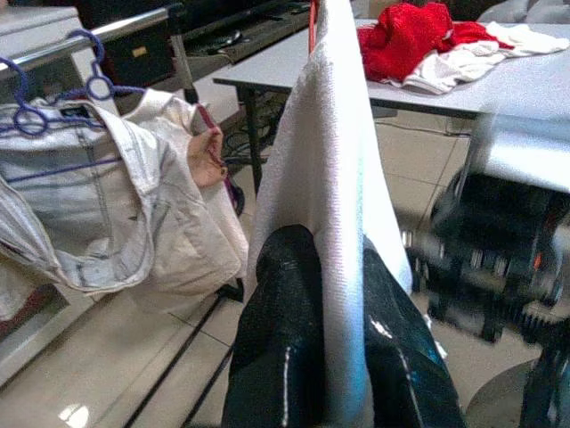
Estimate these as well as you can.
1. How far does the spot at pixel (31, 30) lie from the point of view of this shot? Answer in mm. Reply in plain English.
It's about 862 millimeters away.
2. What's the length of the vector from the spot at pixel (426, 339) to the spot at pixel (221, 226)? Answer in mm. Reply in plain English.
~785 millimeters
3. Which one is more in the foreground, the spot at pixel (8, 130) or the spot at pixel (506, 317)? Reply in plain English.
The nearer one is the spot at pixel (506, 317).
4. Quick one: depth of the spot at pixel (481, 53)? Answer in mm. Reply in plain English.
That's 828 millimeters.
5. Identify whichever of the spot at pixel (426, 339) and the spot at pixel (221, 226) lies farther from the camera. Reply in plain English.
The spot at pixel (221, 226), I'd say.
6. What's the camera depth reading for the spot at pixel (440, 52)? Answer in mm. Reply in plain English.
About 800 millimeters.
